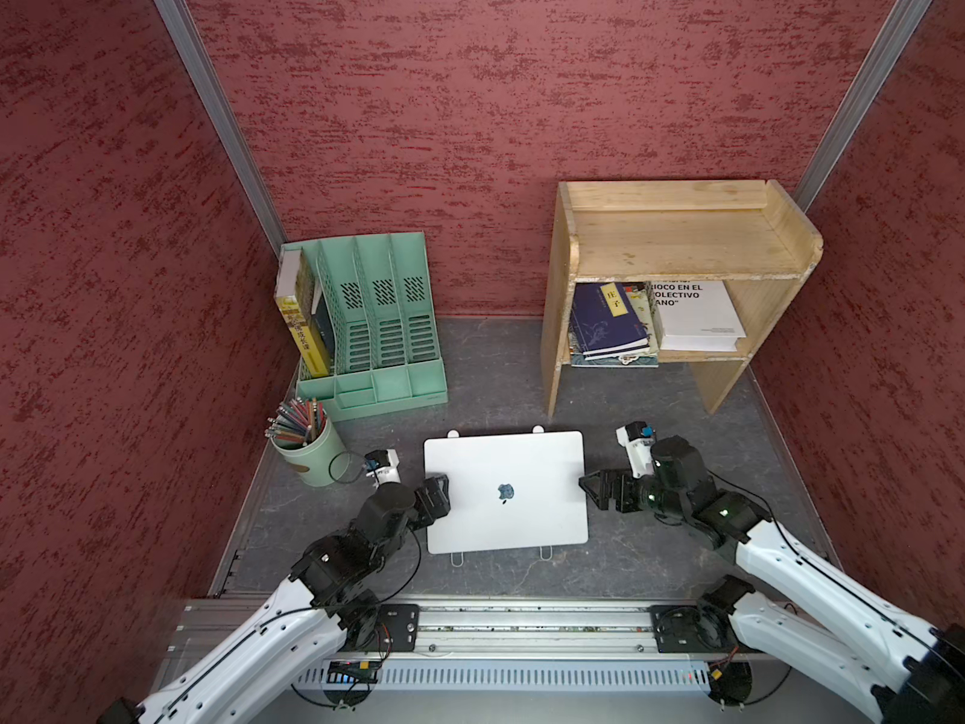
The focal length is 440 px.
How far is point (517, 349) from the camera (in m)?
1.165
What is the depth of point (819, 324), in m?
0.939
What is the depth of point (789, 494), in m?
0.931
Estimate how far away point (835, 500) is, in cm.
88.9
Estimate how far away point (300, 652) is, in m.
0.585
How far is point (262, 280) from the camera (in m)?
1.010
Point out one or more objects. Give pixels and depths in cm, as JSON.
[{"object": "white book", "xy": [692, 315], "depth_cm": 89.4}, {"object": "green pencil cup", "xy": [318, 461], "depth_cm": 84.4}, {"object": "coloured pencils bundle", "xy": [296, 422], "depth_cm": 86.5}, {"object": "book stack under blue book", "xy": [650, 359], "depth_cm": 86.3}, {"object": "dark blue book", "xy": [606, 324], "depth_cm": 88.8}, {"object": "green plastic file organizer", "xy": [374, 295], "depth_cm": 116.5}]
